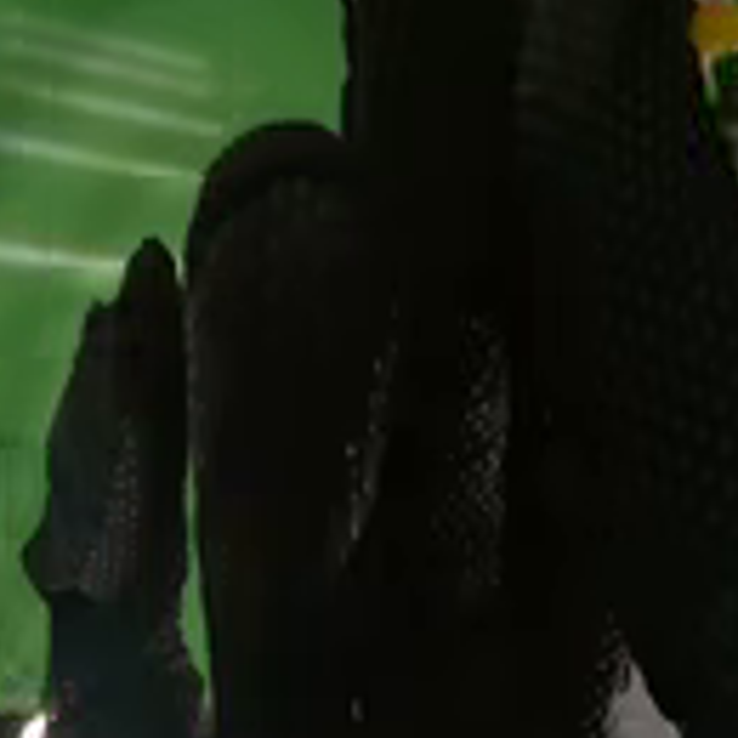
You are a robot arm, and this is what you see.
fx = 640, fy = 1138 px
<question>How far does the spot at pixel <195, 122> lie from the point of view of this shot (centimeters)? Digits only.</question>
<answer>113.6</answer>
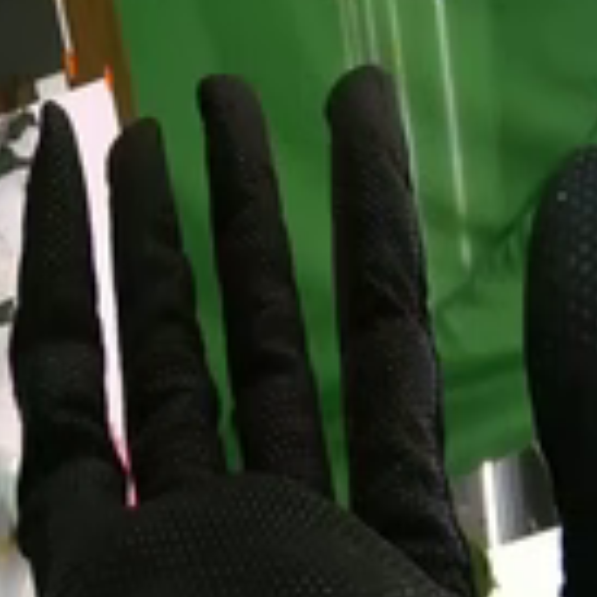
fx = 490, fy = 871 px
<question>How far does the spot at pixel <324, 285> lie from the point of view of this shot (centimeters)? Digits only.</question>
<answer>135.1</answer>
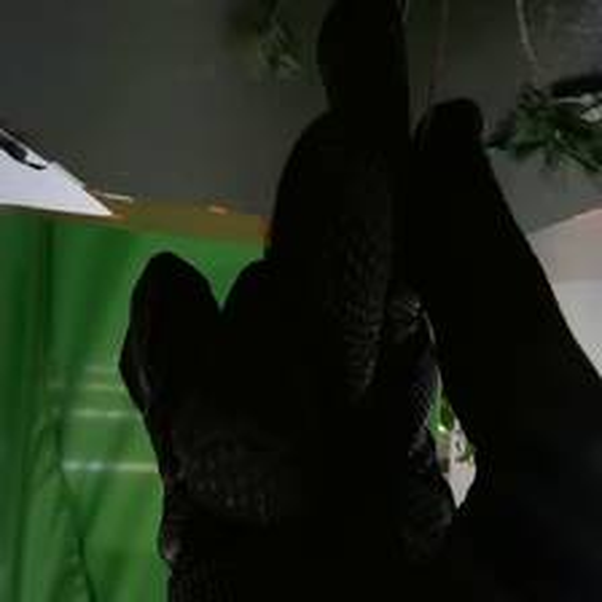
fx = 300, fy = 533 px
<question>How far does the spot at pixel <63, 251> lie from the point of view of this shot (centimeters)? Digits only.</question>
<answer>114.7</answer>
